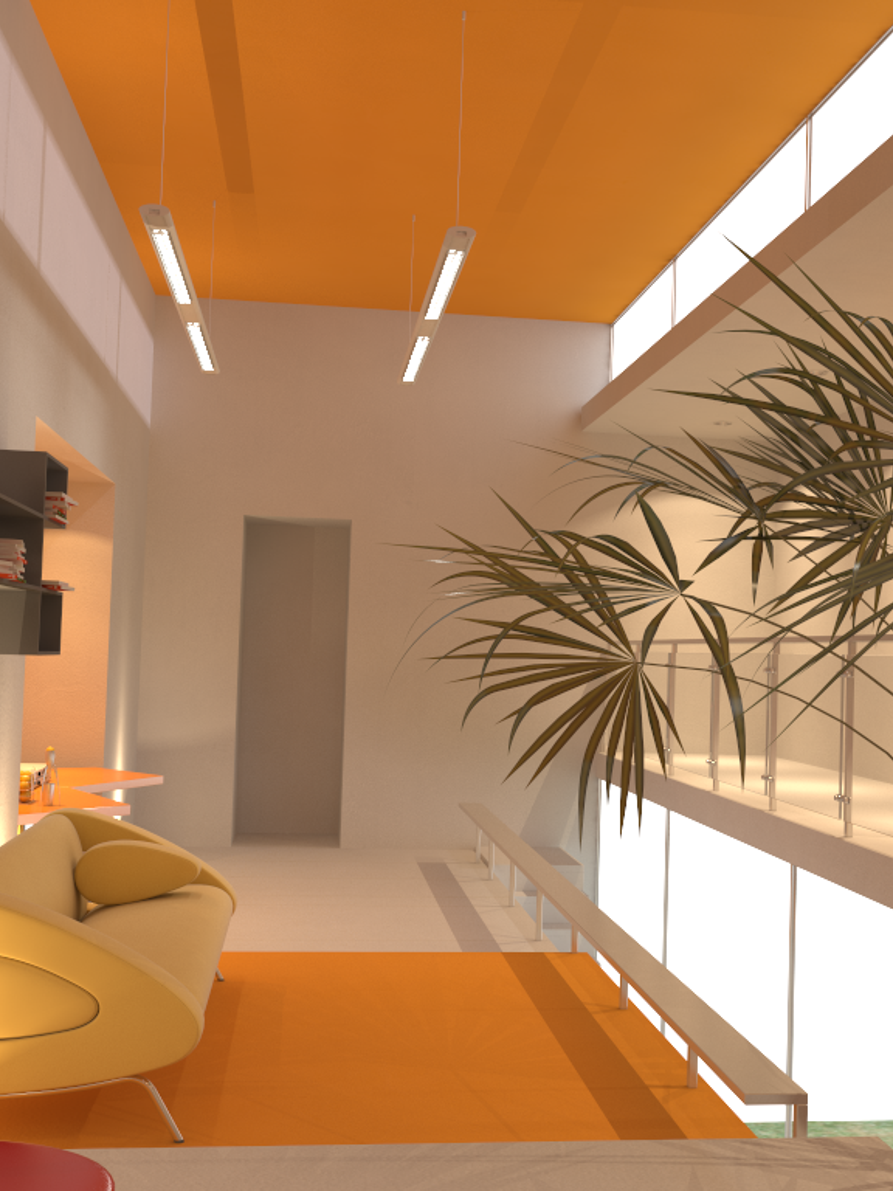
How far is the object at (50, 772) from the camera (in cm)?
674.1
